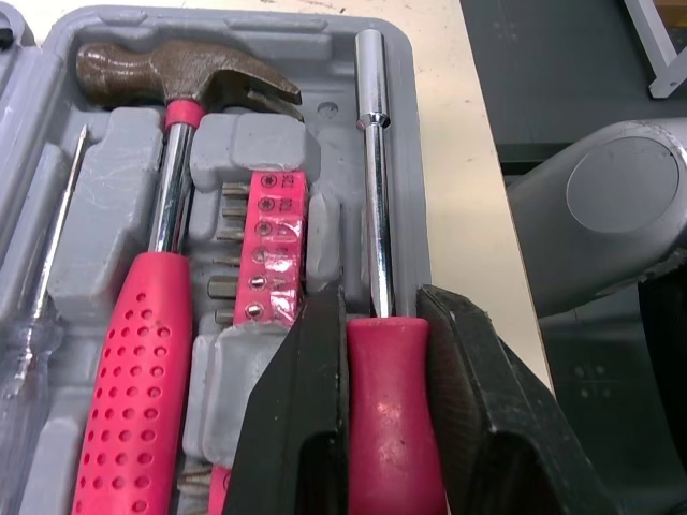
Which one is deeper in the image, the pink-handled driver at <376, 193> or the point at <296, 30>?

The point at <296, 30>

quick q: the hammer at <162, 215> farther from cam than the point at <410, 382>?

Yes

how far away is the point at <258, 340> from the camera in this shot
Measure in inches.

About 4.0 in

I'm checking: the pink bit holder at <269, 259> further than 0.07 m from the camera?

Yes

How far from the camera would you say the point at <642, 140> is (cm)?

About 22.1 cm

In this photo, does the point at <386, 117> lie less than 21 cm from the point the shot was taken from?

Yes

